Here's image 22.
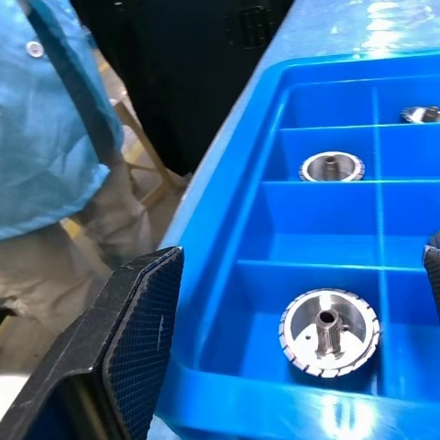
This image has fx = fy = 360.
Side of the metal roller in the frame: right.
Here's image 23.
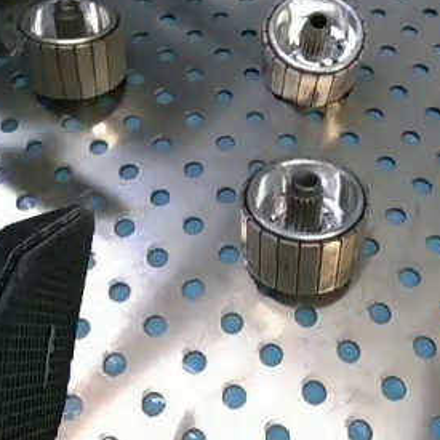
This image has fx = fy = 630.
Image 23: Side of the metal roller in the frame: right.
